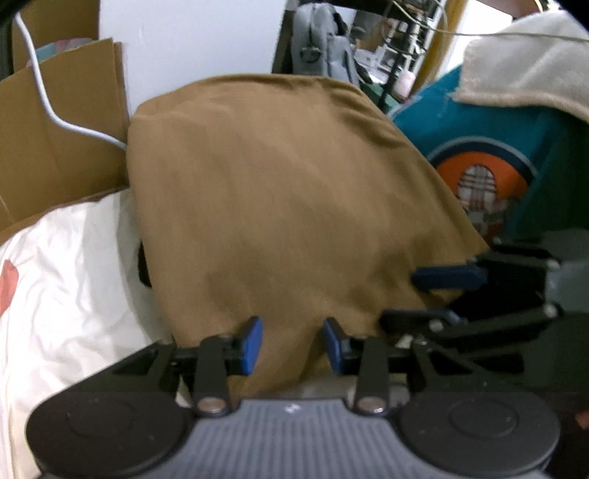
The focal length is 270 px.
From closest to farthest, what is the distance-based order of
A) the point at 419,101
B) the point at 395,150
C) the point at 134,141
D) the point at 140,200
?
the point at 140,200 → the point at 134,141 → the point at 395,150 → the point at 419,101

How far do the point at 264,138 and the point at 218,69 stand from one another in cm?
17.4

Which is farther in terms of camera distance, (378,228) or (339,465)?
(378,228)

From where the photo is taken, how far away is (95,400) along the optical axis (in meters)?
0.050

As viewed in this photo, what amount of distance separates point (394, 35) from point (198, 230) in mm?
2077

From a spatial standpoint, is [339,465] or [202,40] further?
[202,40]

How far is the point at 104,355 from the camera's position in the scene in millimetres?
191

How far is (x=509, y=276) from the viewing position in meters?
0.147

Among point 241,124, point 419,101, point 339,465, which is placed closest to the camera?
point 339,465

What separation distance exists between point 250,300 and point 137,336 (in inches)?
5.23

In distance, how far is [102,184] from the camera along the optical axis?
308mm

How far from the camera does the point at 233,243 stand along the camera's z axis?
6.77 inches

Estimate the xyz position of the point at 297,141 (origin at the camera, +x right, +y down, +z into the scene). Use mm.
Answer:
(3, -106, 228)

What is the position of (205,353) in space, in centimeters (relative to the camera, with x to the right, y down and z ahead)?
(-3.0, 3.1, 8.4)

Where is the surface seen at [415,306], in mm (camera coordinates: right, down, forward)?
(93, 35, 192)

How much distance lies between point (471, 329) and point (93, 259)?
0.334 meters

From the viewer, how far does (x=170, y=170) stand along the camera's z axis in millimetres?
181

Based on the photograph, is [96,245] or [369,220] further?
[96,245]

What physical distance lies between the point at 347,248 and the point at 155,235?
133mm

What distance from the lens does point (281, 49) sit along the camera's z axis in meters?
0.348

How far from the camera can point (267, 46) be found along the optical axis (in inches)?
11.33

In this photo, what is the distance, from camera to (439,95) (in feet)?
0.848

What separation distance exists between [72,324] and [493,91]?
48.4 cm
